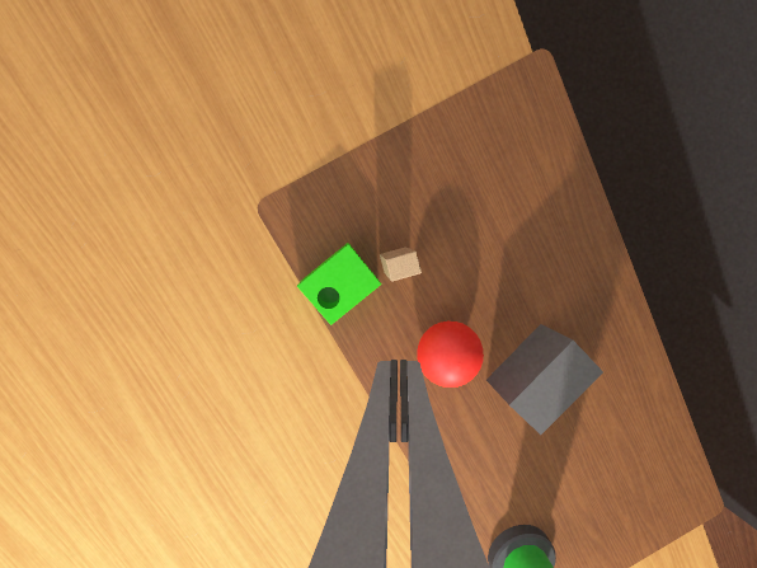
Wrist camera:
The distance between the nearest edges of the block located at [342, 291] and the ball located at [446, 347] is 7.4cm.
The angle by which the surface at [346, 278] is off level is 0 deg.
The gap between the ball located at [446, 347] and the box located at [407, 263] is 6.6cm.
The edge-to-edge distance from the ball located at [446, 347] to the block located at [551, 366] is 3.8cm.
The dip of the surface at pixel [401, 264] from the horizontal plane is 0 deg.
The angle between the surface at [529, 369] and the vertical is 0 deg.
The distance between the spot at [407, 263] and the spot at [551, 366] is 19.1cm.
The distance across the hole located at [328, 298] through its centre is 2.3cm.
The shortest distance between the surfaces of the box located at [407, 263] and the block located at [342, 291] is 1.0cm.
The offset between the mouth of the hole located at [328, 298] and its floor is 3.2cm.
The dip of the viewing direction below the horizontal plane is 81 deg.
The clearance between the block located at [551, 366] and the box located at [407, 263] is 16.8cm.
